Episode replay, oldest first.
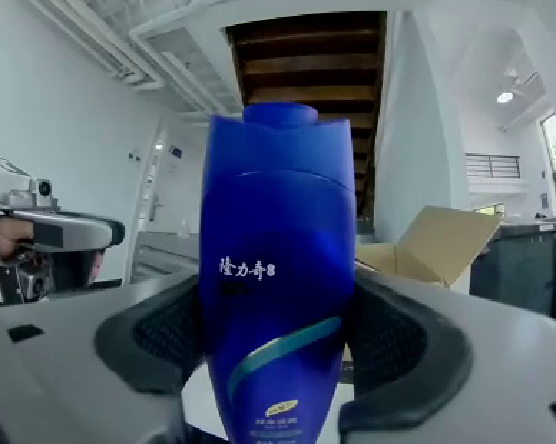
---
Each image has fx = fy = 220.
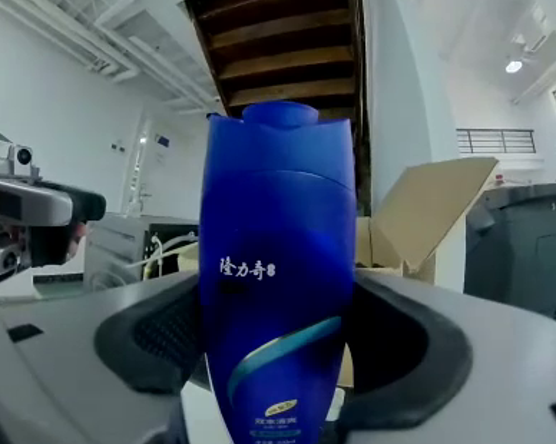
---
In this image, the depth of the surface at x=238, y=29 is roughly 1.3 meters.
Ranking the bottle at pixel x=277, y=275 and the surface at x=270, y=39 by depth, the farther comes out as the surface at x=270, y=39.
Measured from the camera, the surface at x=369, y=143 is 2.1 meters away.
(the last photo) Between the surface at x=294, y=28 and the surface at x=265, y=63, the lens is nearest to the surface at x=294, y=28.
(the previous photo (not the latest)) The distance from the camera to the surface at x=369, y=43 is 1.2 meters.
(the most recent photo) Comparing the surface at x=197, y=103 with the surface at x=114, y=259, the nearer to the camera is the surface at x=114, y=259.
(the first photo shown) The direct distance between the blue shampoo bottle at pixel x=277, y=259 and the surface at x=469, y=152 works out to 7.9 meters.
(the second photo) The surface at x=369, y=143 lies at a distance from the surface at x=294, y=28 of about 1.5 meters.
